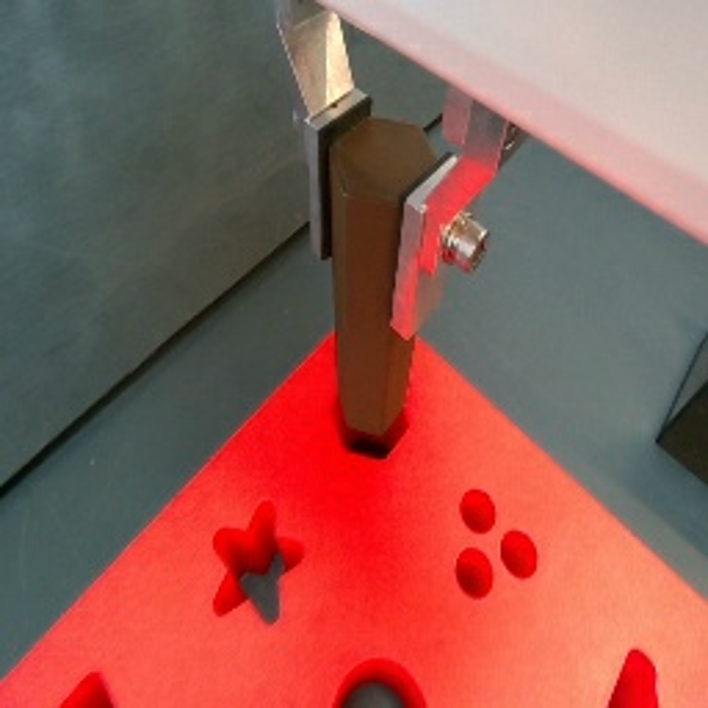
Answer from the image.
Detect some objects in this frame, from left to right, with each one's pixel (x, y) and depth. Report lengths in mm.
1. red board with holes: [463, 565]; 180 mm
2. black block: [684, 432]; 234 mm

